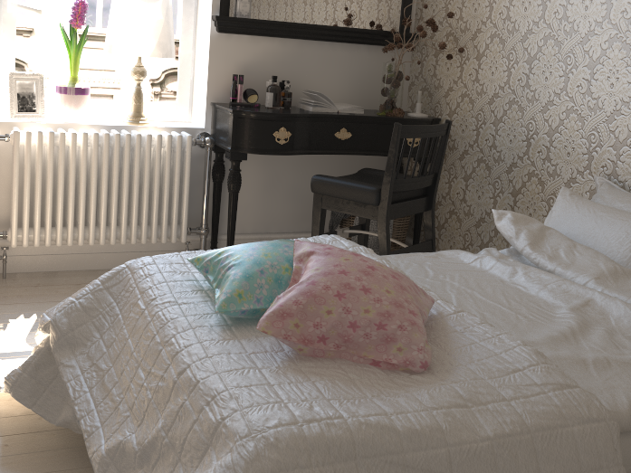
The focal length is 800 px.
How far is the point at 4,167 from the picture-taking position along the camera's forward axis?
11.7 ft

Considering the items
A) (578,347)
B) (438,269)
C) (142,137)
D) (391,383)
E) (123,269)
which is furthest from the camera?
(142,137)

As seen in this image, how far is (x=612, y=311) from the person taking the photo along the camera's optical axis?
2100 mm

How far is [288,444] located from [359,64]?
3.09m

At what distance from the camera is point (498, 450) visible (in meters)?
1.41

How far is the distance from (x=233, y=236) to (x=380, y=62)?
1254 mm

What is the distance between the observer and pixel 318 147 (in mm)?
3737

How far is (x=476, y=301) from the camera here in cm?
219

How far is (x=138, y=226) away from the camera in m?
3.77

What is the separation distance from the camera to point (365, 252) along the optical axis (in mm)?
2313

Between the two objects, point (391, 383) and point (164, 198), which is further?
point (164, 198)

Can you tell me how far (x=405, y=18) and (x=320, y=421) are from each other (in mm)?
2833

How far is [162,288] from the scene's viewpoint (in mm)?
2026

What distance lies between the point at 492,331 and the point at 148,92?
8.81 feet

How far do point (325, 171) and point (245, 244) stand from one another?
2249mm

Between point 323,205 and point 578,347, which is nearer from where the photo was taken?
point 578,347

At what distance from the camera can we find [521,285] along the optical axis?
236cm

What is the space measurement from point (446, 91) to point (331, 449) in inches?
114

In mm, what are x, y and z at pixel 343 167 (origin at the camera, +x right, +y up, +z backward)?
(149, 367, -4244)

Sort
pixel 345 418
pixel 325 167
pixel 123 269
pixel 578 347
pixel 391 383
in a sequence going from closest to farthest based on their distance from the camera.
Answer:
1. pixel 345 418
2. pixel 391 383
3. pixel 578 347
4. pixel 123 269
5. pixel 325 167

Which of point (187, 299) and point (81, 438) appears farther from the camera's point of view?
point (81, 438)

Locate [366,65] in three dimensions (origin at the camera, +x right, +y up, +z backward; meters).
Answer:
(0.27, 0.90, -4.15)

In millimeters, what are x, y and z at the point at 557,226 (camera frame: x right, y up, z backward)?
(825, 35, -2741)
